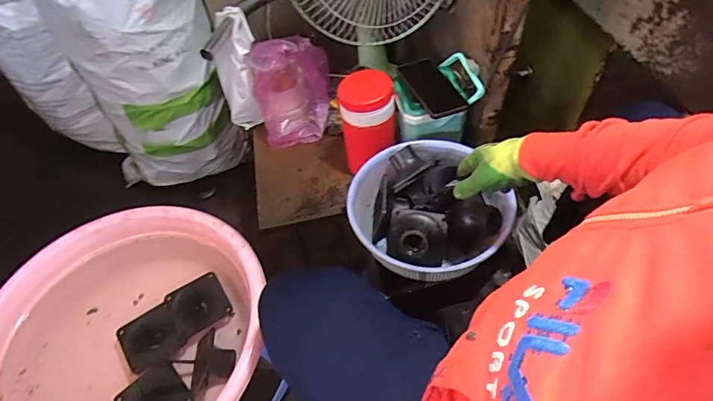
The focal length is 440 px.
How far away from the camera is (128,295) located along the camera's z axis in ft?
2.557

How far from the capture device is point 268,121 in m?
1.004

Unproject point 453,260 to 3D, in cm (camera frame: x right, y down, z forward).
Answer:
(15.8, 9.8, 71.6)

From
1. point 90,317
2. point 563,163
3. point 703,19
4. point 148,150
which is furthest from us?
point 148,150

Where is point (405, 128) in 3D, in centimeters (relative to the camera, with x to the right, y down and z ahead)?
(9.5, -14.0, 85.7)

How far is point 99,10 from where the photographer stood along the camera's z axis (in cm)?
96.0

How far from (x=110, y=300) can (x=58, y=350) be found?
4.18 inches

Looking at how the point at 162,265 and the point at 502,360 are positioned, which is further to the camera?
the point at 162,265

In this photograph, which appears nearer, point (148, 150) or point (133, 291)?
point (133, 291)

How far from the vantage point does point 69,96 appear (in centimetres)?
143.9

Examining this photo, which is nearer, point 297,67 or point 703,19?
point 703,19

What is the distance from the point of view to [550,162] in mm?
517

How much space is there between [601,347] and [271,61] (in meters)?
0.884

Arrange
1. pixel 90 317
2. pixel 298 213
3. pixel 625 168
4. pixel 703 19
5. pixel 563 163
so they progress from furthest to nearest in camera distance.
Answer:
pixel 298 213, pixel 90 317, pixel 703 19, pixel 563 163, pixel 625 168

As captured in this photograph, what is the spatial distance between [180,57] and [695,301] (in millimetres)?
1215

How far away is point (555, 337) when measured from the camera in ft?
0.621

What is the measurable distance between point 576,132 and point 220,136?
110.2 cm

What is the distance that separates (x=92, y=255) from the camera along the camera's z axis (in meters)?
0.755

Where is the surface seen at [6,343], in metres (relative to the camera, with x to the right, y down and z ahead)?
(-0.520, 0.213, 0.653)

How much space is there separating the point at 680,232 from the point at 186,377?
2.303ft

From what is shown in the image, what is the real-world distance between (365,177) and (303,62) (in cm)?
35.0

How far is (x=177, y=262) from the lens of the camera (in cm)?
80.7

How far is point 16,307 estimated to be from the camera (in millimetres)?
680
